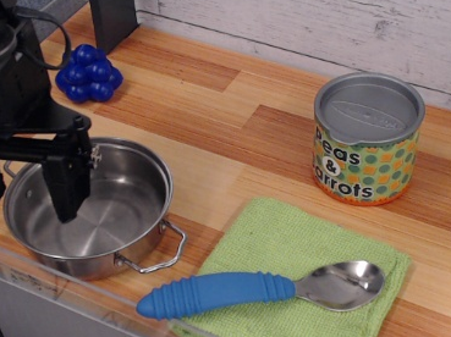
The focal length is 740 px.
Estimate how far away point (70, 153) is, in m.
0.40
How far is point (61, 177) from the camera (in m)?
0.40
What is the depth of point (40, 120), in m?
0.40
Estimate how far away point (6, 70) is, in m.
0.38
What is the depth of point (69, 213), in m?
0.42
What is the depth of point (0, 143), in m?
0.42
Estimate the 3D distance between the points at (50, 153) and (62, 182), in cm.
1.8
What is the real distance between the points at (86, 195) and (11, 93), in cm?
8.2
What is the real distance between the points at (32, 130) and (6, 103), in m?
0.02
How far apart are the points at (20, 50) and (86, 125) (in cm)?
5.2
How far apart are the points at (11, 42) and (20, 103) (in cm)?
3.7
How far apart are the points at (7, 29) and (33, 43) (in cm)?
2.2
